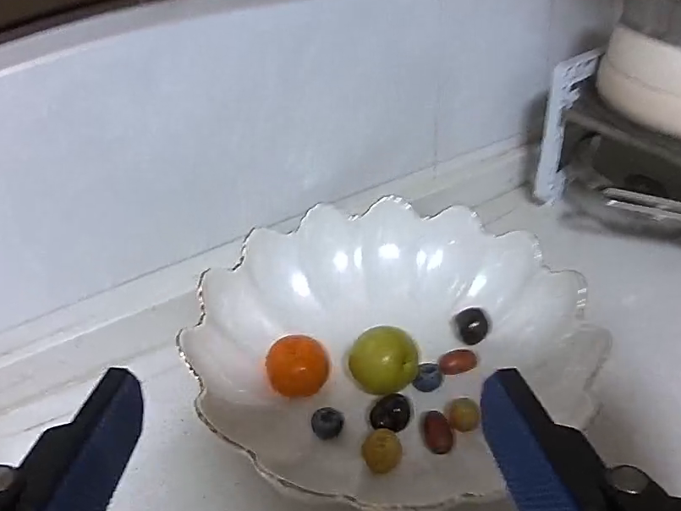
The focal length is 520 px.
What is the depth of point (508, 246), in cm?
40.6
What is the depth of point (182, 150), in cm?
36.8
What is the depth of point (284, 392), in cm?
34.9
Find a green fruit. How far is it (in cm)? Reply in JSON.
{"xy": [385, 359], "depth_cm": 33.7}
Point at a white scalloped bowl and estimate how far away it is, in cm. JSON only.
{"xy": [343, 275], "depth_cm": 44.2}
